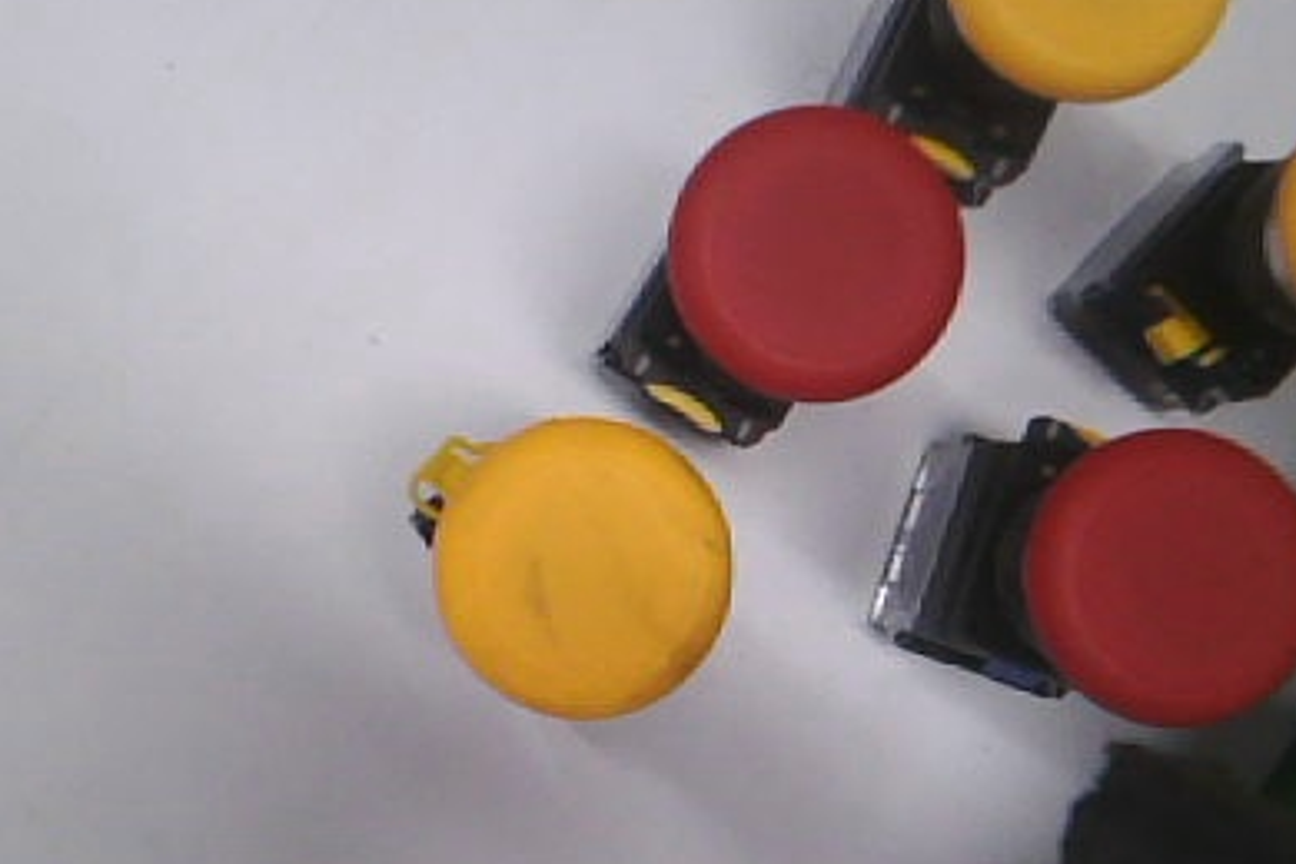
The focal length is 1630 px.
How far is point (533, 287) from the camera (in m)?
0.278
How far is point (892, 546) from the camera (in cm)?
28.1
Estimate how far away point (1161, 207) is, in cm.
26.8
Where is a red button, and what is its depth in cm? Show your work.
Position in the image: (815, 227)
Edges: (669, 254), (962, 254)
Size in pixels = 962 - 669 = 293 px
Actual size ≈ 3.7 cm
Depth = focal length × actual size / size in pixels = 1630 × 3.7 / 293 = 20.6 cm
